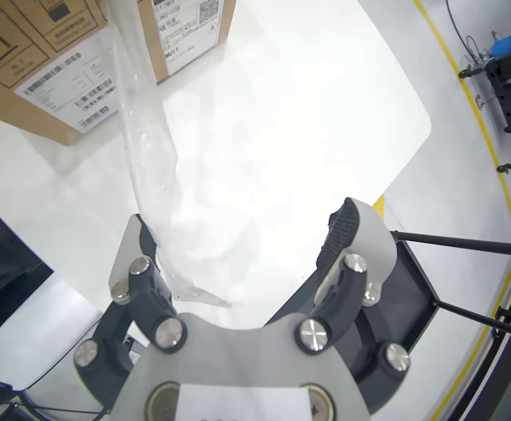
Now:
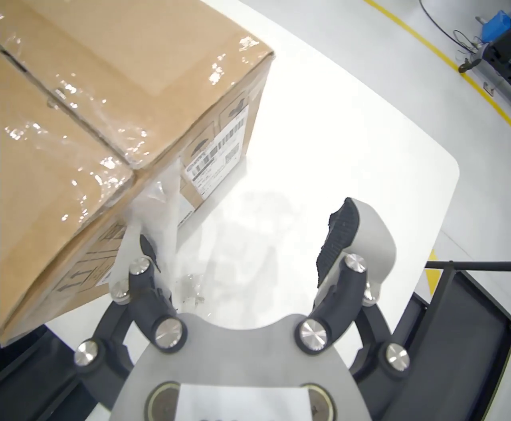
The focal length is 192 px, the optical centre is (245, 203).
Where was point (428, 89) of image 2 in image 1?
[427, 83]
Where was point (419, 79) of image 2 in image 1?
[421, 71]
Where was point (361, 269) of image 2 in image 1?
on the gripper
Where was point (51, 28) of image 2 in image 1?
out of view
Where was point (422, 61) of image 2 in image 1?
[430, 55]
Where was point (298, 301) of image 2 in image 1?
[251, 203]
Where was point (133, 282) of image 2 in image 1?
on the gripper
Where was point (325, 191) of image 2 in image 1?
[302, 105]
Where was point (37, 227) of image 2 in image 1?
out of view
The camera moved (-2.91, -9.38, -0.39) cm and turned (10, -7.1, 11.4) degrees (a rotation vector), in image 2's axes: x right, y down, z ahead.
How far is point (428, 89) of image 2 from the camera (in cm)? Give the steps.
Match in image 1: (427, 83)
Lens distortion: too large to triangulate
Estimated depth ~ 121.4 cm
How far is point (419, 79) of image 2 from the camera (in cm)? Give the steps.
Match in image 1: (421, 71)
Lens distortion: too large to triangulate
Estimated depth ~ 122.5 cm
